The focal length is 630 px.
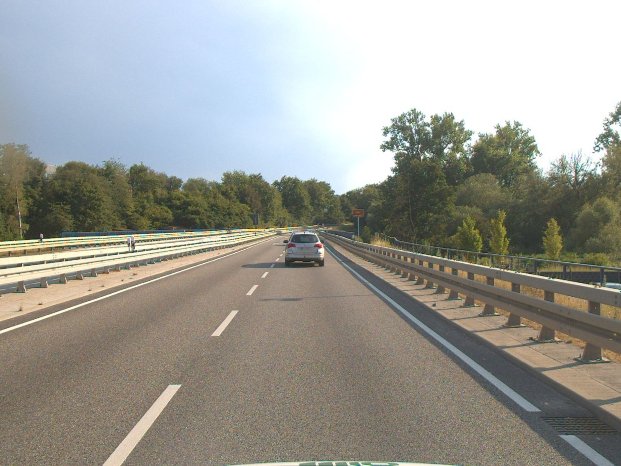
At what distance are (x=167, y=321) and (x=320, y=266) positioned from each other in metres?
17.5

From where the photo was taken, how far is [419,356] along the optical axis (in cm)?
826

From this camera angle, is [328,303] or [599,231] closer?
[328,303]

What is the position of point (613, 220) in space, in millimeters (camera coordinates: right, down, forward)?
(35921, -1427, 74016)

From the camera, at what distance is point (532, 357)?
7.87 metres

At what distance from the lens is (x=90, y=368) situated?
7.56 metres

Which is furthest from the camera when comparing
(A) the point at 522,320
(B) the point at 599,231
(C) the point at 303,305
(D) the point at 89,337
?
(B) the point at 599,231

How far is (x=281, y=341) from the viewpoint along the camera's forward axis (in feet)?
31.0

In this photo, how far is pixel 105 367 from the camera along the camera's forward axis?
761 centimetres

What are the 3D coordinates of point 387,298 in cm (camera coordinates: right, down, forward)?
(190, 154, 1550)

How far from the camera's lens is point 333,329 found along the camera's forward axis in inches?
415

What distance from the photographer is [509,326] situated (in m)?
9.97

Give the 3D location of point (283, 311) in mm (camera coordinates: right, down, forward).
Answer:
(-557, 1555, 13101)

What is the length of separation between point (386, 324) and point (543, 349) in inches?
130

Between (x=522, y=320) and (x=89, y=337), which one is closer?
(x=522, y=320)

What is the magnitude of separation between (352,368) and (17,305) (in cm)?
908

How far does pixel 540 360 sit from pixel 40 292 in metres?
12.9

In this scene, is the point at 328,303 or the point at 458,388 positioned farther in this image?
the point at 328,303

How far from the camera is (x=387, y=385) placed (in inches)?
262

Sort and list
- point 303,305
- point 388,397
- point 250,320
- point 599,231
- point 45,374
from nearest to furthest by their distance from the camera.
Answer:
point 388,397, point 45,374, point 250,320, point 303,305, point 599,231

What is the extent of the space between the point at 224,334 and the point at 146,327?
5.52ft

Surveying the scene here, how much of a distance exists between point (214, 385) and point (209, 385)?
8 cm

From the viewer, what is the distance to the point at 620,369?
6.96 metres
